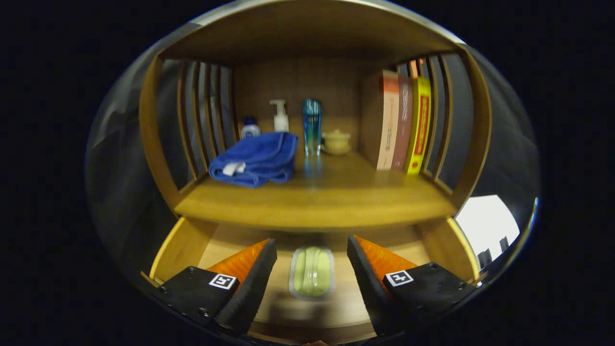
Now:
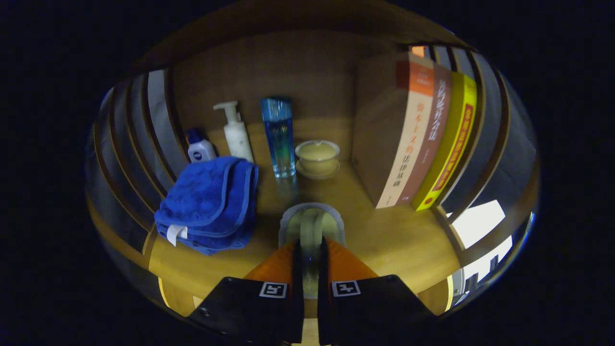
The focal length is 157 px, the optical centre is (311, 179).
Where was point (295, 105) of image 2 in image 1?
[323, 107]
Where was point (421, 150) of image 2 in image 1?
[398, 126]
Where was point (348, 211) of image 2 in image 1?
[357, 169]
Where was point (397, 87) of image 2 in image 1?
[379, 91]
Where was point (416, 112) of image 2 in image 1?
[389, 102]
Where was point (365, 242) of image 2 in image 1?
[370, 182]
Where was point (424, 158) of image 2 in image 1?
[403, 132]
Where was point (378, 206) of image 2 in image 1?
[378, 167]
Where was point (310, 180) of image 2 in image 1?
[330, 156]
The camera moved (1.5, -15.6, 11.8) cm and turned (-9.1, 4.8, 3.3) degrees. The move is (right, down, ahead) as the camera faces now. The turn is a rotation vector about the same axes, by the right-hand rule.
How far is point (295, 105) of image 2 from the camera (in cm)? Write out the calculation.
Match in image 1: (323, 107)
Lens distortion: too large to triangulate
Estimated depth ≈ 28.8 cm
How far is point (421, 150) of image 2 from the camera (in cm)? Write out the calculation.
Match in image 1: (398, 126)
Lens distortion: too large to triangulate
Estimated depth ≈ 17.8 cm
